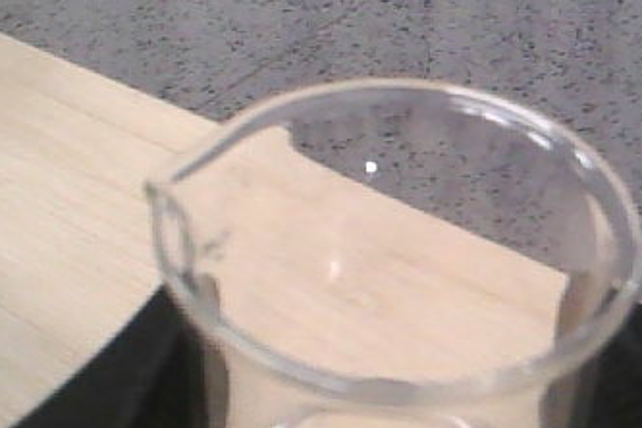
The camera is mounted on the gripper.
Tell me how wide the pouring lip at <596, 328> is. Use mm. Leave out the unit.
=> 51
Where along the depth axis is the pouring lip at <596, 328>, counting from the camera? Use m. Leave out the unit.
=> 0.101
